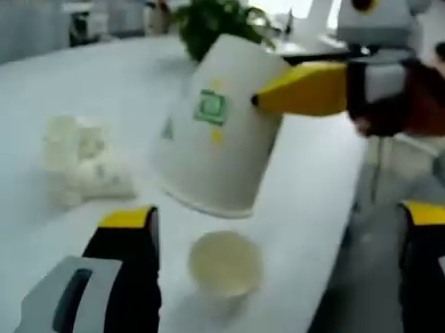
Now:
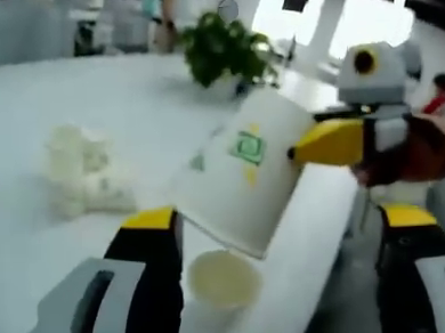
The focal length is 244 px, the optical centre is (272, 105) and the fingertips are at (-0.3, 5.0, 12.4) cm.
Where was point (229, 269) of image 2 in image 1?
[233, 250]
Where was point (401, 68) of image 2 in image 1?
[404, 8]
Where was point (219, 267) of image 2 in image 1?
[221, 249]
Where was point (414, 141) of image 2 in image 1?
[417, 92]
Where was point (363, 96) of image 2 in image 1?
[363, 36]
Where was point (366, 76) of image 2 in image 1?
[366, 15]
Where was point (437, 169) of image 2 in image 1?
out of view
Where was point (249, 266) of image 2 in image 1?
[252, 246]
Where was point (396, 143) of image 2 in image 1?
[392, 93]
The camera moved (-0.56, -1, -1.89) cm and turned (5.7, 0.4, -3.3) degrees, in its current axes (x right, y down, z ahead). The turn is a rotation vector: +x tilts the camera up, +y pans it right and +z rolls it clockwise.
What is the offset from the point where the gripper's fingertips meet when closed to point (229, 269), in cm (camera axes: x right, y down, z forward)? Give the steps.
Same point in image 1: (233, 250)
Lens distortion: too large to triangulate
Estimated depth ~ 19.7 cm
Right of the camera ~ -4.2 cm
Down from the camera ~ 16.1 cm
Offset = (right, down, depth) - fingertips = (-4.2, 16.1, 19.7) - (-0.3, 5.0, 12.4) = (-3.9, 11.1, 7.3) cm
Between the fingers? no
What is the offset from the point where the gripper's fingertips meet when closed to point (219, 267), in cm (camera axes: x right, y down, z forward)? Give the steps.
Same point in image 1: (221, 249)
Lens distortion: too large to triangulate
Estimated depth ~ 19.6 cm
Right of the camera ~ -5.2 cm
Down from the camera ~ 15.9 cm
Offset = (right, down, depth) - fingertips = (-5.2, 15.9, 19.6) - (-0.3, 5.0, 12.4) = (-4.9, 10.9, 7.2) cm
Between the fingers? no
